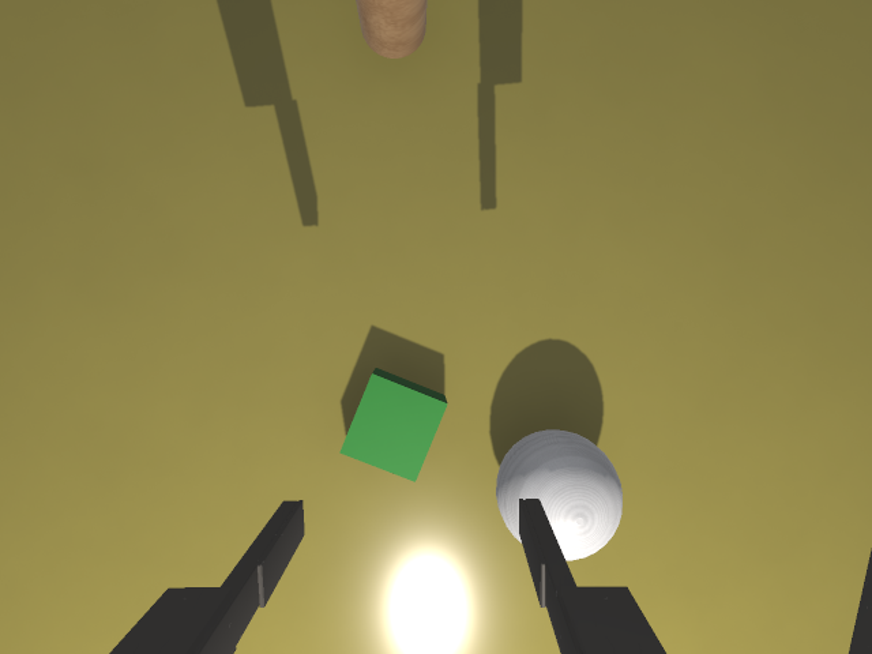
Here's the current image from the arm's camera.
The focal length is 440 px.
Question: For the block at pixel (394, 424), give the up-or-down offset from the gripper's boresight in the wrist image. Reply in plain English.
Answer: In the gripper's frame, the block at pixel (394, 424) sits relative to its pointing line, up or down, at 3 mm up.

Question: Please tell me the depth of the ball at pixel (563, 489) as seen from the camera. Reply in plain English.
Answer: From the lens, the ball at pixel (563, 489) is about 213 mm away.

Question: Move the end effector until it points at the point at (104, 145) — how far in each direction, sideways and vertical? Reply in plain English.
Answer: You point straight at the point at (104, 145) after moving 185 mm left and 161 mm up.

Question: Which is the closer one to the gripper tips, the point at (593, 489) or the point at (833, 251)? Reply in plain English.
Answer: Among the point at (593, 489) and the point at (833, 251), the end effector's fingertips are closer to the point at (593, 489).

Question: Give the lateral move that would center the gripper on the block at pixel (394, 424). Reply in plain English.
Answer: Compared with the fingertips, the block at pixel (394, 424) sits off to the side by 16 mm left.

Question: If the gripper moves 200 mm in the direction it points, is it still short of the point at (104, 145), or not?
Answer: No

Question: distance left right from fingers to the ball at pixel (563, 489)? Reply in plain English.
Answer: Taken left-right from the claw, the ball at pixel (563, 489) is located 69 mm right.

Question: The block at pixel (394, 424) is how far from the camera? Reply in plain English.
Answer: The block at pixel (394, 424) sits 246 mm from the camera.

